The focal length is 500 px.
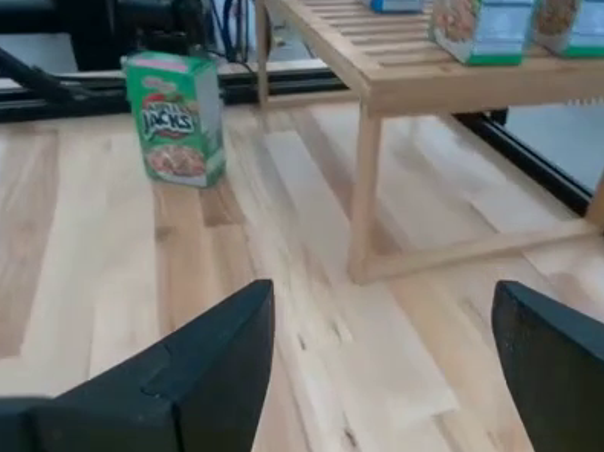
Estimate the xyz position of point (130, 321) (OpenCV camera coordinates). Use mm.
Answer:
(-126, 71, 375)

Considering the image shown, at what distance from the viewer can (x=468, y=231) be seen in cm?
46.4

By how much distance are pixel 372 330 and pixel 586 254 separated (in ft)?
0.740

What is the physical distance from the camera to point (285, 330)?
36.4 cm

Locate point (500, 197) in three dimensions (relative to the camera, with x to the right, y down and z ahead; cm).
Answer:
(21.4, -3.0, 51.3)

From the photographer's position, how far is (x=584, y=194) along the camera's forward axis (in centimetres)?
48.0

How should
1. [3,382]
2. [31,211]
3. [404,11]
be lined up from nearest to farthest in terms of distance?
1. [3,382]
2. [404,11]
3. [31,211]

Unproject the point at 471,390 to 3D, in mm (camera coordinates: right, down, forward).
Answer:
(112, 108, 316)

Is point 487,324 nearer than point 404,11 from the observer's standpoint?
Yes

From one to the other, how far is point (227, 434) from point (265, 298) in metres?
0.027

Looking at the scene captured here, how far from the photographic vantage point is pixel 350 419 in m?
0.302

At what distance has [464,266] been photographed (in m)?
0.419

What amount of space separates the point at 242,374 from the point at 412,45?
0.345 m

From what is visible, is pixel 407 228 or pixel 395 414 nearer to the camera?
pixel 395 414

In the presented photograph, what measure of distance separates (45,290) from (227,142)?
290 mm

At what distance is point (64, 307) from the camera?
0.388 meters

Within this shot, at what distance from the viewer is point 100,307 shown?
38.7cm

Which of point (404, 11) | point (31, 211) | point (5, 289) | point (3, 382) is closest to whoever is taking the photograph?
point (3, 382)

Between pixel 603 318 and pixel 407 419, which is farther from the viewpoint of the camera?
pixel 603 318

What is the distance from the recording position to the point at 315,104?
28.62 inches

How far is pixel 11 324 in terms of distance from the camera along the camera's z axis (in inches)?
14.70

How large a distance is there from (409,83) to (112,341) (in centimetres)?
27.1

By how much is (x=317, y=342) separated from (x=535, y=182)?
1.125 ft
